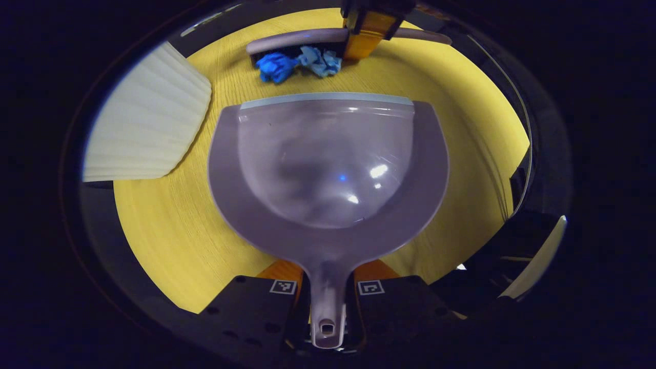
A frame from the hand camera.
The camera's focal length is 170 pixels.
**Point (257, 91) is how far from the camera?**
about 15.0 cm

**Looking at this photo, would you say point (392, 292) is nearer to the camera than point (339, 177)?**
yes

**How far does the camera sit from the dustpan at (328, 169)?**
about 15.1 cm

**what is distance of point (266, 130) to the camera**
about 15.0 cm

